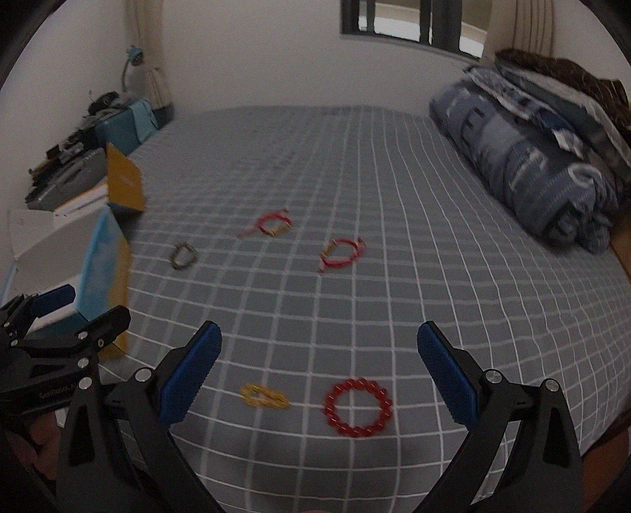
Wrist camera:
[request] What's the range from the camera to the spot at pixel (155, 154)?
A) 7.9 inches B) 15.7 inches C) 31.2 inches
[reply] C
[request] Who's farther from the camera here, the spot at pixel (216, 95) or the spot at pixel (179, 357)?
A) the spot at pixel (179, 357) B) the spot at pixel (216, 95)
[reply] B
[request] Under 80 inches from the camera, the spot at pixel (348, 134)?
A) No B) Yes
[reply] B
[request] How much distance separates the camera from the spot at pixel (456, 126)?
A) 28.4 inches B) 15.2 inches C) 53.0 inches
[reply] A
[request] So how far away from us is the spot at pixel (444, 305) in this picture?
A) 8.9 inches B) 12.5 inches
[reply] B
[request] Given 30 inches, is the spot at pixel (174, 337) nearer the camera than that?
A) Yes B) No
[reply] A
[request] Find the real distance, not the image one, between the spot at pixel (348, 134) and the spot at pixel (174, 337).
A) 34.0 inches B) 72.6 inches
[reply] A
